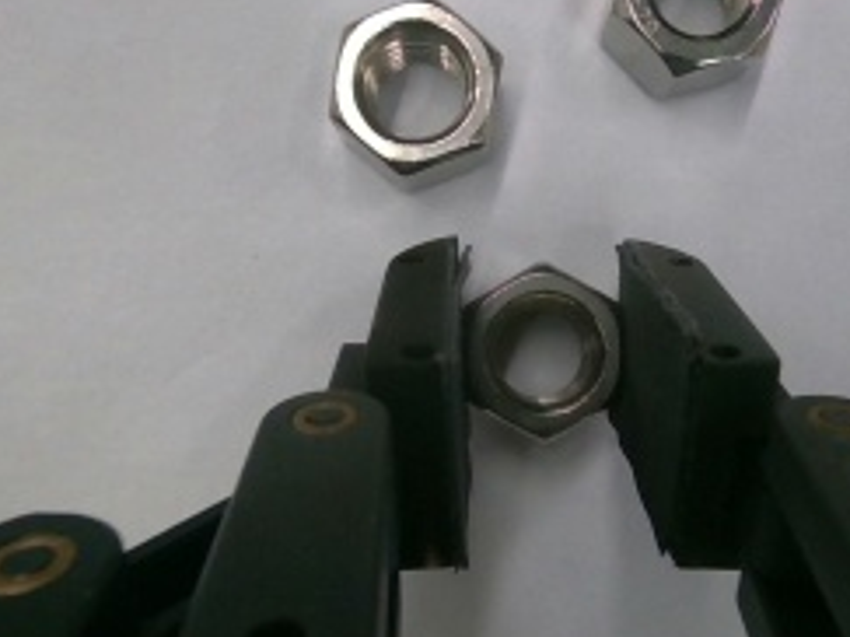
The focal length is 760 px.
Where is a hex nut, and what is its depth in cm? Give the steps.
Position in the image: (411, 36)
Edges: (336, 84), (493, 100)
Span in pixels = sqrt((493 - 336)^2 + (100 - 84)^2) = 158 px
Real span: about 2.0 cm
Distance = focal length * real span / span in pixels = 760 * 2.0 / 158 = 9.6 cm
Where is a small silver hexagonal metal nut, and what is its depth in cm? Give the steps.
Position in the image: (540, 295)
Edges: (542, 267), (542, 439)
Span in pixels = 439 - 267 = 172 px
Real span: about 2.2 cm
Distance = focal length * real span / span in pixels = 760 * 2.2 / 172 = 9.7 cm
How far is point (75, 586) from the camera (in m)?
0.060
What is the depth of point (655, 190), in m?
0.111
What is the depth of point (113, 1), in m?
0.107
